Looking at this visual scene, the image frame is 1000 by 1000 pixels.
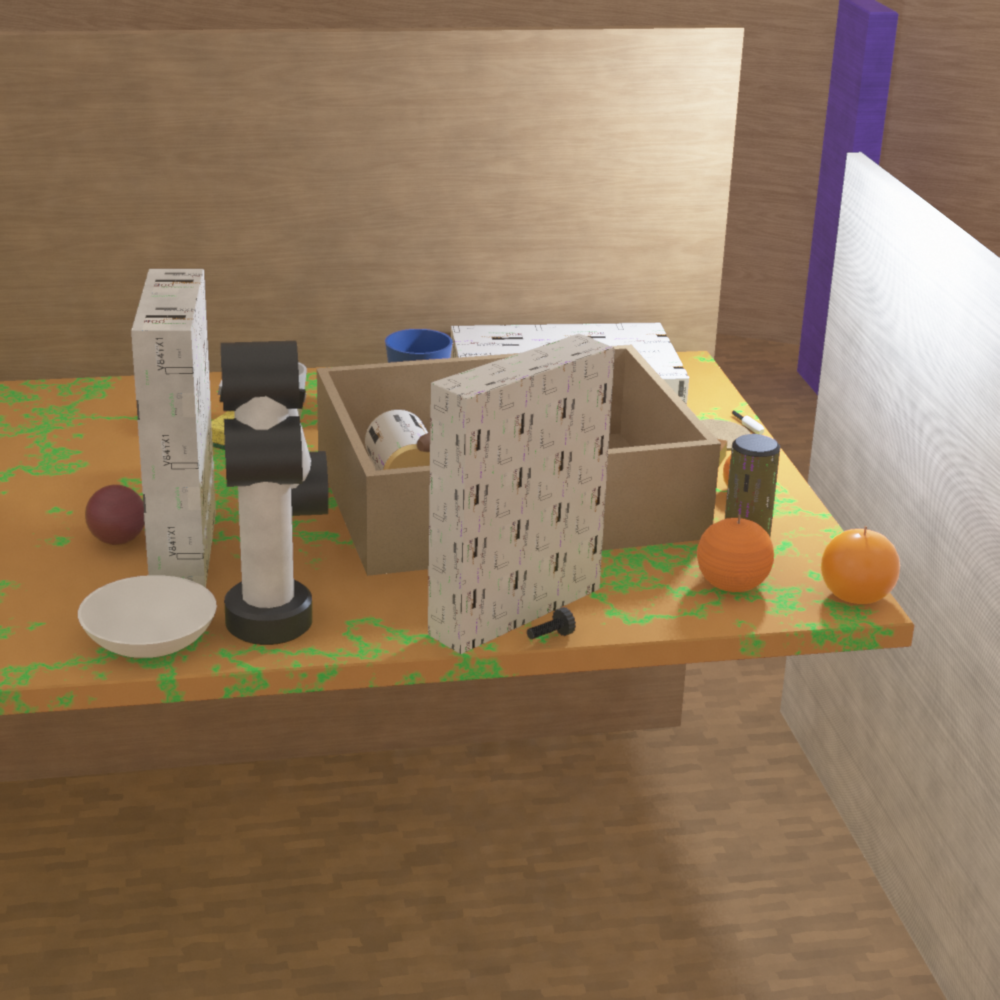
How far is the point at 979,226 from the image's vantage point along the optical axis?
4.037 metres

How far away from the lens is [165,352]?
173.5 centimetres

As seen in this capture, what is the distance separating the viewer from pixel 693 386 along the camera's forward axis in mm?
2395

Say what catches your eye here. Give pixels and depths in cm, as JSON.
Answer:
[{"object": "plug", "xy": [749, 423], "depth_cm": 226.7}]

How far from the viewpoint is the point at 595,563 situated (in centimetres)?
186.7

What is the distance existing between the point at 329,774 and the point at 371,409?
75.4 cm

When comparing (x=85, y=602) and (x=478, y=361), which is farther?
(x=478, y=361)

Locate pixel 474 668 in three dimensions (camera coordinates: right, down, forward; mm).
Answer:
(-26, 170, 1770)

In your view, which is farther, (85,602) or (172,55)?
(172,55)

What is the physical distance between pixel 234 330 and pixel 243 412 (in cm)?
70.0

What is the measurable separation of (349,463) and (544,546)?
0.272 metres

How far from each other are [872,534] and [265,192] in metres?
0.933

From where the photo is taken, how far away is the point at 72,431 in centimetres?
220.7

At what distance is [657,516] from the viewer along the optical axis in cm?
196.7

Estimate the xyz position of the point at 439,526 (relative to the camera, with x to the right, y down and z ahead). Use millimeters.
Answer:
(-59, 26, 1725)

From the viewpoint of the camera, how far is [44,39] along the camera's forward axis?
215.4 cm

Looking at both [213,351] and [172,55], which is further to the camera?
[213,351]

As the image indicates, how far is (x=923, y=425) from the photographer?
88.09 inches
